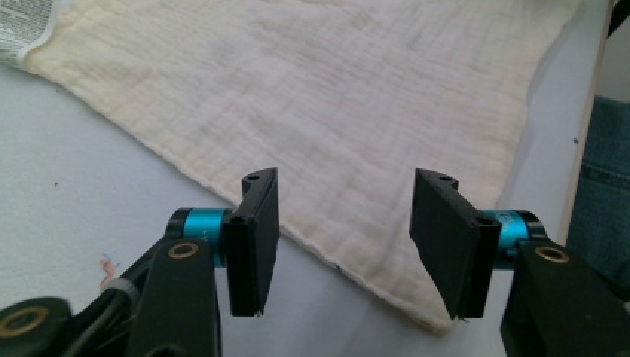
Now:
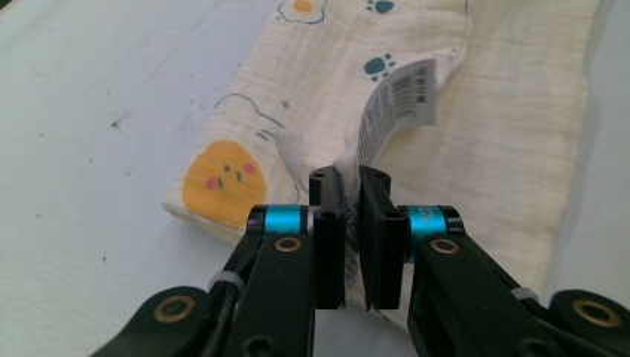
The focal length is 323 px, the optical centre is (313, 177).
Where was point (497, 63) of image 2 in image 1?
[461, 81]
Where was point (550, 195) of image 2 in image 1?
[488, 188]
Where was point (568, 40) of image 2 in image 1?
[517, 77]
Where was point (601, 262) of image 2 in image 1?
hidden
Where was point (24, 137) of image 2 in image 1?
out of view
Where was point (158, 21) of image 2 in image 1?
out of view
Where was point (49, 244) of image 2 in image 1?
out of view
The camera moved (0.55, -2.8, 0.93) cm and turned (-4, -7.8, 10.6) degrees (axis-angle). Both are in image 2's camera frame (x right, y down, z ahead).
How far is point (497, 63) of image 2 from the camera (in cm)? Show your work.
Same point in image 1: (461, 81)
Lens distortion: small
Without the rotation = (461, 81) rotated by (4, 7.8, -10.6) degrees = (498, 15)
Shift in y = 15 - 63 = -48 px
Pixels from centre = 15 - 177 = -162 px
Depth = (focal length * move down - pixels from centre * move ahead) / shift = (323 * (-2.8) - (-162) * 0.93) / (-48) = (-904.4 - (-150.66)) / (-48) = -753.74 / (-48) = 15.7 cm
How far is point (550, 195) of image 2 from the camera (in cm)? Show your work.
Same point in image 1: (488, 188)
Lens distortion: small
Without the rotation = (488, 188) rotated by (4, 7.8, -10.6) degrees = (547, 126)
Shift in y = 126 - 195 = -69 px
Pixels from centre = 126 - 177 = -51 px
Depth = (focal length * move down - pixels from centre * move ahead) / shift = (323 * (-2.8) - (-51) * 0.93) / (-69) = (-904.4 - (-47.43)) / (-69) = -856.97 / (-69) = 12.4 cm
